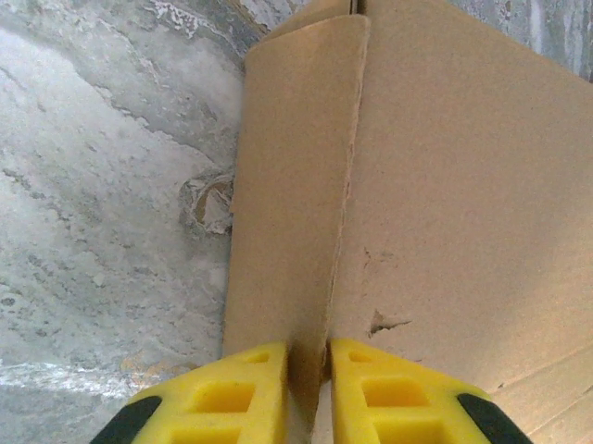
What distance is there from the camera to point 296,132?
0.088m

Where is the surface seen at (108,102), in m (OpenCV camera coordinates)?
(-0.051, -0.032, 0.096)

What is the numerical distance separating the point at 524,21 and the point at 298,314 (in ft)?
0.701

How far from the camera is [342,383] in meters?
0.067

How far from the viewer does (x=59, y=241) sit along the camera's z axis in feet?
0.316

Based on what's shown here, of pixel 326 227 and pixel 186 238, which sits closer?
pixel 326 227

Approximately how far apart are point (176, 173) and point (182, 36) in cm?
3.9

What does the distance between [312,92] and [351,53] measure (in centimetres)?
1.3

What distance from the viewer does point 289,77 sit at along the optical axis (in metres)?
0.089

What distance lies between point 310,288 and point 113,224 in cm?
6.0

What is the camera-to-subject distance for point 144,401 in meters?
0.062

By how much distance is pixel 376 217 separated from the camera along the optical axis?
9.1cm

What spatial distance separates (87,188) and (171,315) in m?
0.048

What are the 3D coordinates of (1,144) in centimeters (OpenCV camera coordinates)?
(-7.2, -1.9, 8.6)

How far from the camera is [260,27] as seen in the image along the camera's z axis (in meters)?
0.116

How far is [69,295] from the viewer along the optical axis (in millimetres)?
100

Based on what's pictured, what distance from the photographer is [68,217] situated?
9.6cm

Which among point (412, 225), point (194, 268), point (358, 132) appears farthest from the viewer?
point (194, 268)

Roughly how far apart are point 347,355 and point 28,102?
9.6cm

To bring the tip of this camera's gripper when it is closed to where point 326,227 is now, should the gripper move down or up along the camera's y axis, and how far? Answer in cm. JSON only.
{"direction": "up", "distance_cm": 3.4}

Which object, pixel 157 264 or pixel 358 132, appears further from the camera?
pixel 157 264

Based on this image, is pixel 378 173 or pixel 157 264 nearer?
pixel 378 173

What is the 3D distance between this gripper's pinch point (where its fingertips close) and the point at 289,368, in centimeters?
0.5

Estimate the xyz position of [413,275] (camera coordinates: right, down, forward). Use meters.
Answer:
(0.033, 0.015, 0.105)

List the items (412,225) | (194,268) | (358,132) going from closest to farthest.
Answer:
(358,132) → (412,225) → (194,268)

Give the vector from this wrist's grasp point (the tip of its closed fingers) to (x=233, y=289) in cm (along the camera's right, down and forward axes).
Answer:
(-2.3, -1.3, 2.6)

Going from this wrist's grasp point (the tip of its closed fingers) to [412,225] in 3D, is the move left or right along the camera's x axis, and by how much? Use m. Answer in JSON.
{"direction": "right", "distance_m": 0.029}
